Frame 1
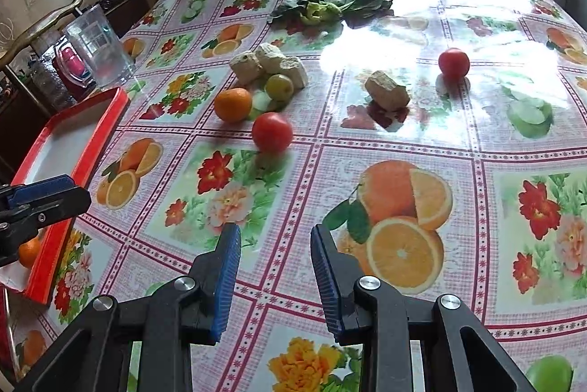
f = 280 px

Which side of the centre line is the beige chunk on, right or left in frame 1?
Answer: right
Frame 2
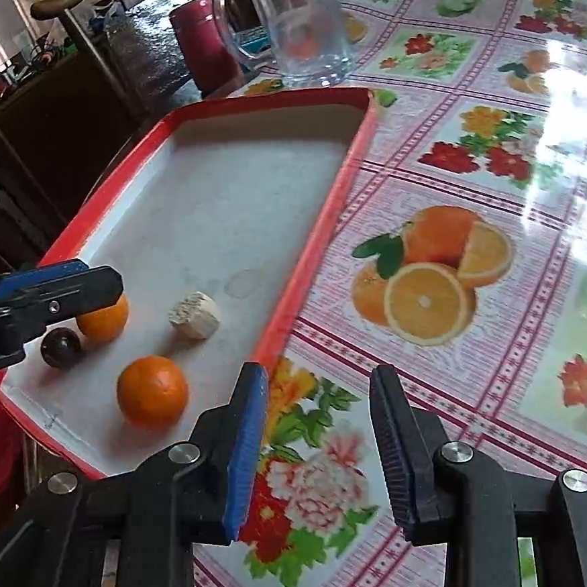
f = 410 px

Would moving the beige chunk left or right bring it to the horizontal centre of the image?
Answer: right
